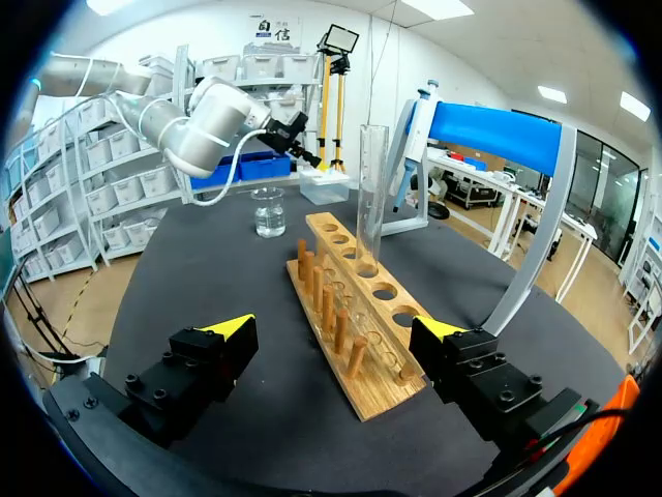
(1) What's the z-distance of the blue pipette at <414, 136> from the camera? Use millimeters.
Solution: 282 millimeters
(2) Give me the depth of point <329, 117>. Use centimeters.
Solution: 213.8 centimeters
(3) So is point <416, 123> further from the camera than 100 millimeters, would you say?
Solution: Yes
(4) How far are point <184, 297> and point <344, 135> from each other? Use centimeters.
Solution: 249.2 centimeters
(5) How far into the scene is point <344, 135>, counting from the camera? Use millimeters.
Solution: 2341 millimeters
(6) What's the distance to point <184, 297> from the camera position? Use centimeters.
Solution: 25.5 centimeters
